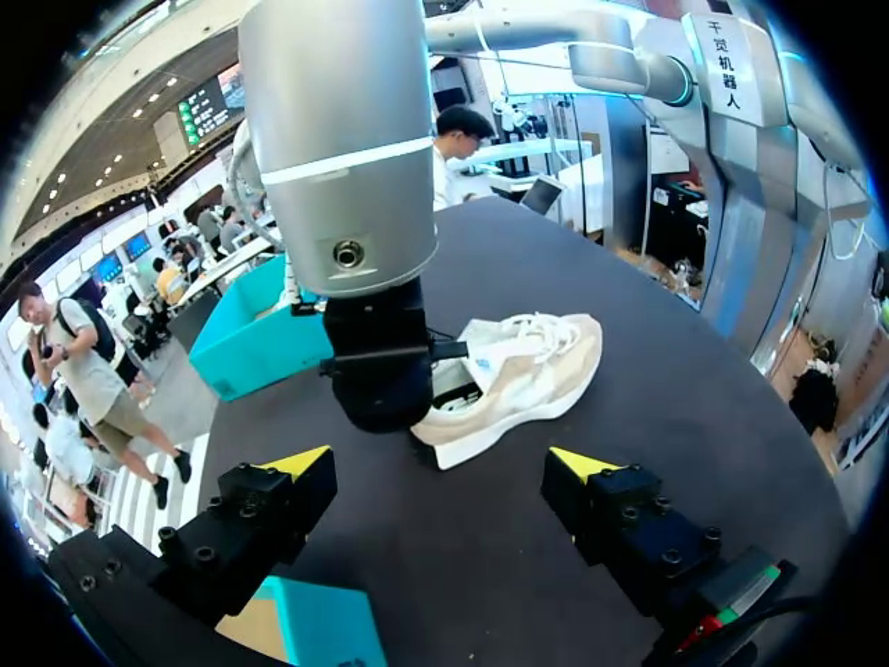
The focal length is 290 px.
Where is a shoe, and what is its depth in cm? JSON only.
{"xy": [529, 367], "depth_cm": 28.8}
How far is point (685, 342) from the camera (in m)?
0.36
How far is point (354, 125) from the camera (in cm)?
9.1
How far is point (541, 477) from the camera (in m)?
0.29
